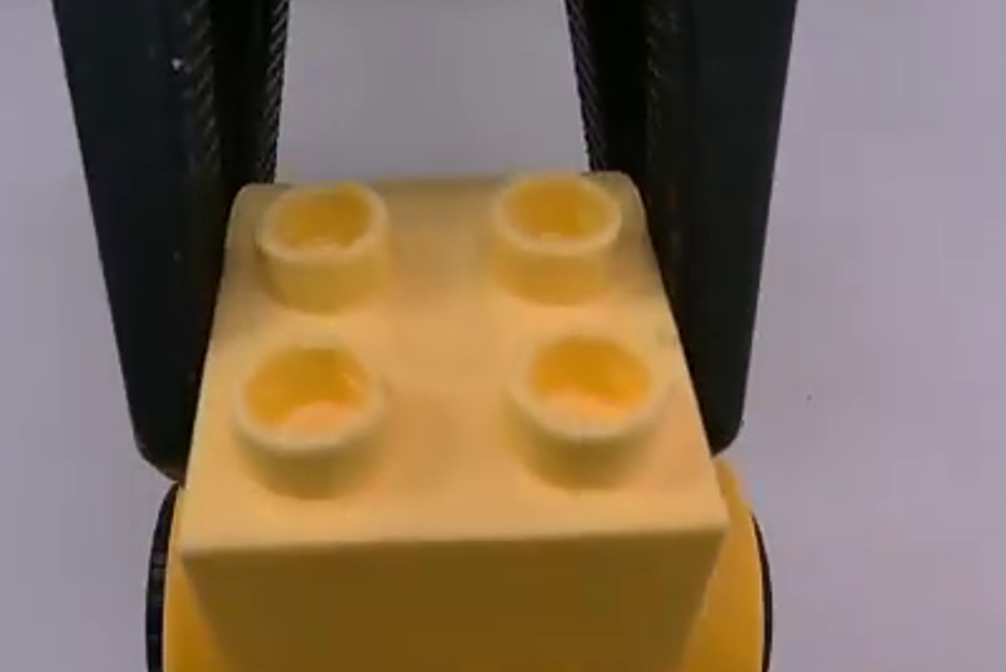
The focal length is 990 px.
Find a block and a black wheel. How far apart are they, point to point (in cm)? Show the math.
Block: at (451, 484), depth: about 6.0 cm
Black wheel: at (154, 648), depth: about 9.5 cm
Difference in the image plane: about 3.3 cm
Depth difference = 9.5 - 6.0 = 3.5 cm
Distance = sqrt(difference in the image plane^2 + depth difference^2) = sqrt(3.3^2 + 3.5^2) = 4.8 cm
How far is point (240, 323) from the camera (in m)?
0.07
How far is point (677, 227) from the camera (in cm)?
6.9
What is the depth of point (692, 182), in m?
0.07
